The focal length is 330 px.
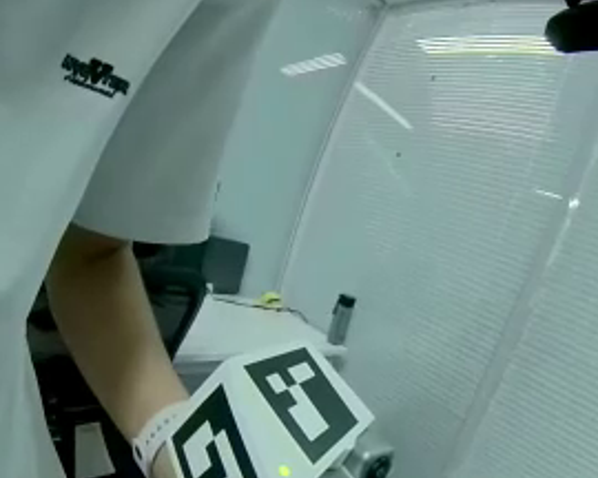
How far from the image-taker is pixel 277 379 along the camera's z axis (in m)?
0.151

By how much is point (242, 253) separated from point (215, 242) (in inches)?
5.21

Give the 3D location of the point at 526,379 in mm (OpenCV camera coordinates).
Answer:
(622, 365, 734)

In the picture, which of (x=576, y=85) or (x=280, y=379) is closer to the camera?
(x=280, y=379)

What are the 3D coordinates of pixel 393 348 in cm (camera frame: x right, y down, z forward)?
(31.8, 37.6, 112.1)

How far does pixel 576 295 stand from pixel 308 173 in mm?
1296

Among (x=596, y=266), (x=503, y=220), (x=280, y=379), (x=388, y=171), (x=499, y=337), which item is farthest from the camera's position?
(x=388, y=171)

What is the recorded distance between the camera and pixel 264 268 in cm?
168.2

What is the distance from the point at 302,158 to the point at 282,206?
241mm

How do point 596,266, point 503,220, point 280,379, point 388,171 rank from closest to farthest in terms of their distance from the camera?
1. point 280,379
2. point 596,266
3. point 503,220
4. point 388,171

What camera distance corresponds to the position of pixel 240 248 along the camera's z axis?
1607 mm

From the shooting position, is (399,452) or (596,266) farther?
(399,452)

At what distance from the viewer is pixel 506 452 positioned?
70.5cm

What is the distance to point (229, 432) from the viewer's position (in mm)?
126

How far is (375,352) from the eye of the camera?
3.864 ft

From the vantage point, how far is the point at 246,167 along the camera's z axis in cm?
161.4

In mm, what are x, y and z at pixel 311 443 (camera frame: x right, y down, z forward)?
(0, 85, 129)

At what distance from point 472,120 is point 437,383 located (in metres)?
0.933

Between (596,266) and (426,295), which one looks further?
(426,295)

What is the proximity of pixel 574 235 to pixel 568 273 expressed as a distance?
0.371 feet

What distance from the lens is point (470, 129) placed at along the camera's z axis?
1121mm

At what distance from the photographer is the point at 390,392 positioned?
108.0cm

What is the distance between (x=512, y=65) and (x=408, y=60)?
1.589 ft
